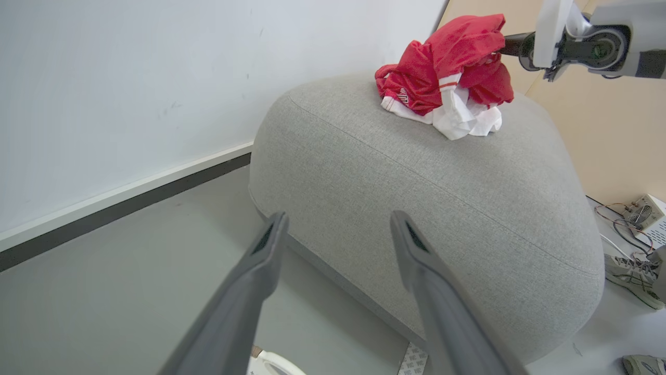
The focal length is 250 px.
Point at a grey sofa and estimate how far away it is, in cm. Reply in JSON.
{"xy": [416, 172], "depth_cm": 33.5}
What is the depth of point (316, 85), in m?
0.43
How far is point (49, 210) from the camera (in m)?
0.41
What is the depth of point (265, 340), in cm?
43.3
